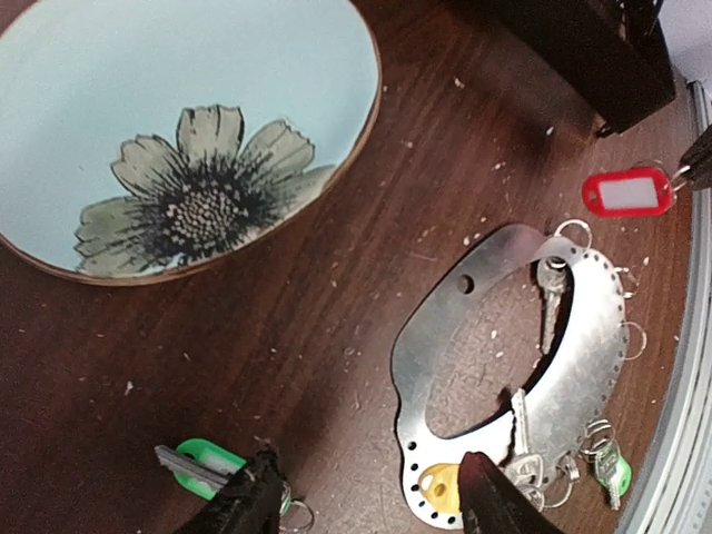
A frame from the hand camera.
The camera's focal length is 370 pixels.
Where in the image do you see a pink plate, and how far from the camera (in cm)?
There isn't a pink plate in this view.
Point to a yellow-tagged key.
(439,485)
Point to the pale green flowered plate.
(101,67)
